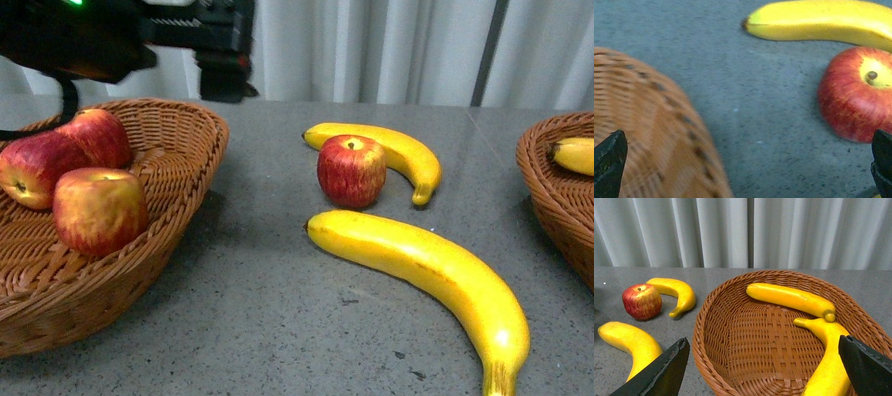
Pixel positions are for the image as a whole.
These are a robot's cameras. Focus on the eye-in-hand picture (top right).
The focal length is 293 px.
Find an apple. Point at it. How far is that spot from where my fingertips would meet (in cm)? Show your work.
Where the fingertips would meet: at (743, 135), depth ≈ 10.2 cm
Apple: at (869, 92), depth ≈ 19.8 cm
Ahead = object depth - fingertip depth = 19.8 - 10.2 = 9.6 cm
Right of the fingertips ≈ 9.4 cm
Down from the fingertips ≈ -0.9 cm
Distance = √(ahead² + right² + down²) = √(9.6² + 9.4² + (-0.9)²) = 13.5 cm
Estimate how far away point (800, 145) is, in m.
0.242
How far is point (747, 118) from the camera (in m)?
0.257
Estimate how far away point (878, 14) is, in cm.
27.0
